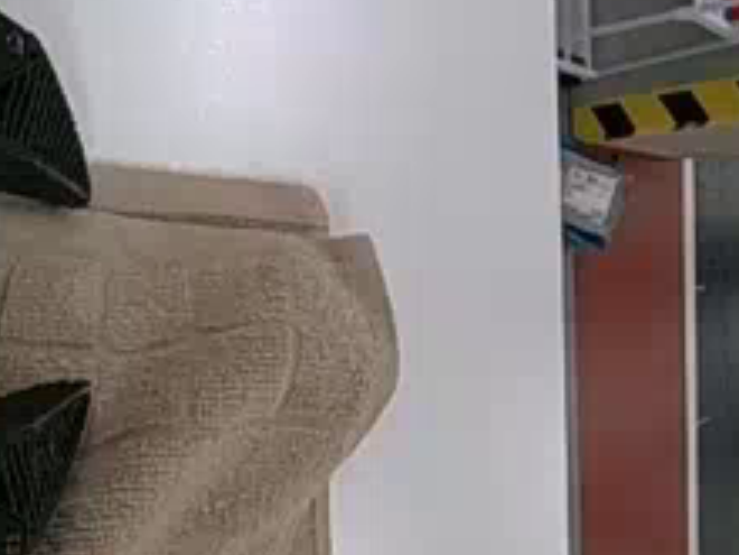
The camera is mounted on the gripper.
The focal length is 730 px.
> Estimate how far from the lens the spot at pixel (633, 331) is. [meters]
About 2.425 meters.
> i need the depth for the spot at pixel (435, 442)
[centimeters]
About 33.0 centimeters.
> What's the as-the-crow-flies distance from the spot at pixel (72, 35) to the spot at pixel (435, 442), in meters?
About 0.221 meters.
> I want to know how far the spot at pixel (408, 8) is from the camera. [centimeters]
About 31.9 centimeters.
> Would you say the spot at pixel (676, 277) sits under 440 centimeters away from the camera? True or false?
True.
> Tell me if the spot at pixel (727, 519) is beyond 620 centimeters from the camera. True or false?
False.
